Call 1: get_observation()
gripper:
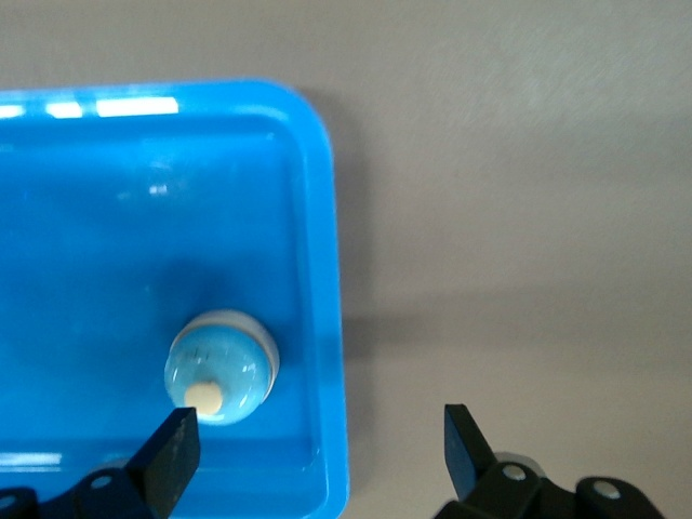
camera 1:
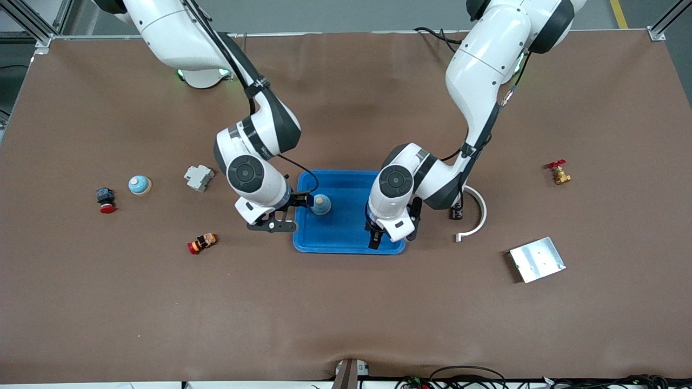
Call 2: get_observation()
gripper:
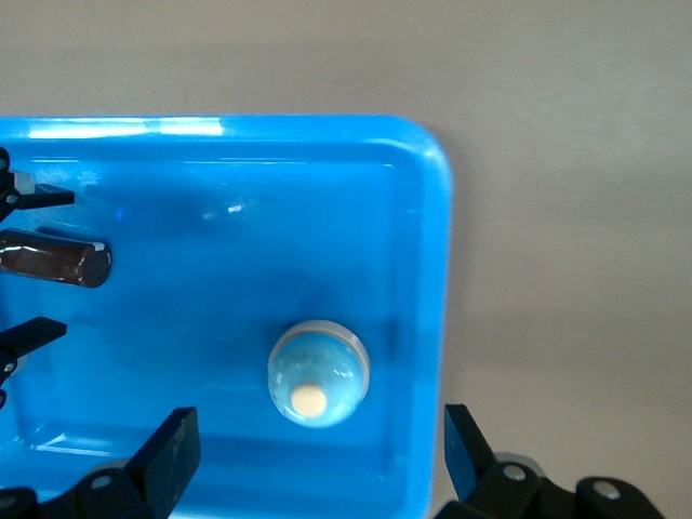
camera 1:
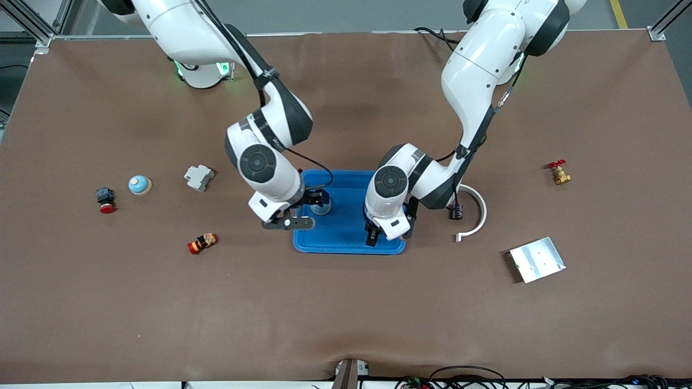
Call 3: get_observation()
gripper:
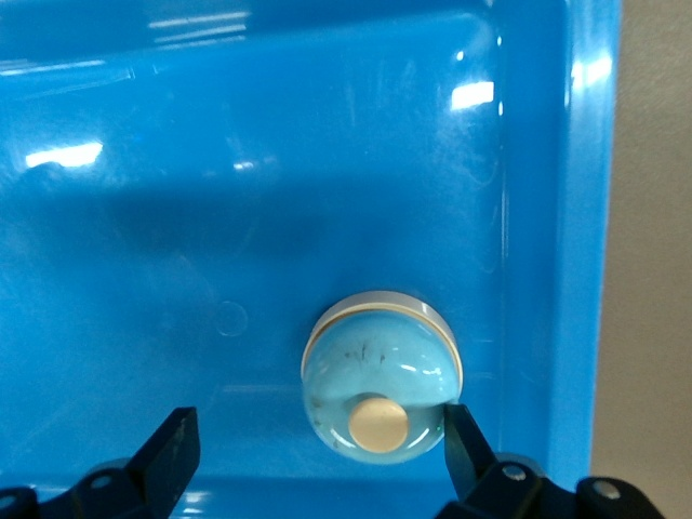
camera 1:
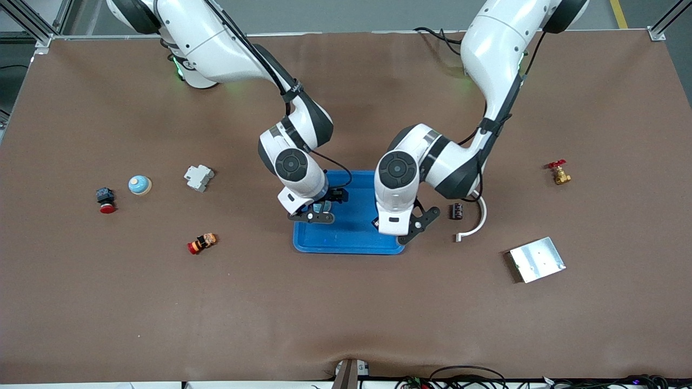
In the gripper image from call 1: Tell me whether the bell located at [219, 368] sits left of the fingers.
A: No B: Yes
B
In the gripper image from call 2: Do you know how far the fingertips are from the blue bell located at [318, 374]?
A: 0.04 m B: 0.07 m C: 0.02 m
B
